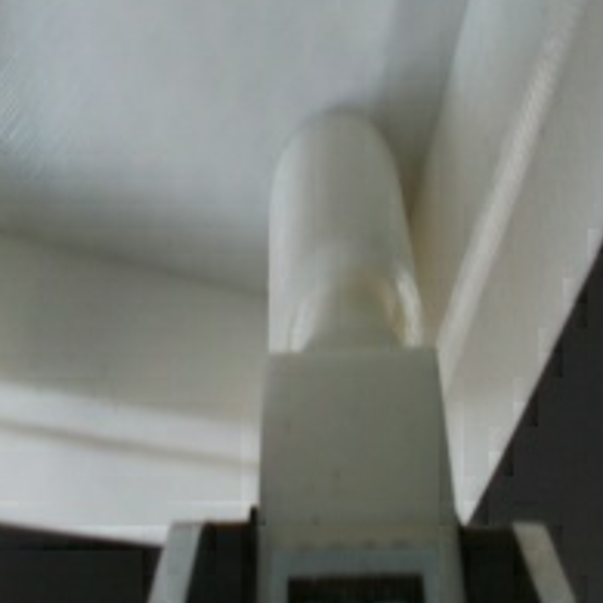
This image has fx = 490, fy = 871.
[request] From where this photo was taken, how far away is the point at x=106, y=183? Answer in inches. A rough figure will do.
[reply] It's roughly 4in from the lens.
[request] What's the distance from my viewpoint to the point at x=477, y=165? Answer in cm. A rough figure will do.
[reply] That's 9cm.
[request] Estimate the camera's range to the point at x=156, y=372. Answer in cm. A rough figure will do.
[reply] Maybe 11cm.
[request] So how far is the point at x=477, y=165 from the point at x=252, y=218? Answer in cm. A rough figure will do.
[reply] They're about 5cm apart.
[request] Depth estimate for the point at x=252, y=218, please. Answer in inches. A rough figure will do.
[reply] Roughly 5in.
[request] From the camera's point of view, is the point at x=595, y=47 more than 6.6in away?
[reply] no
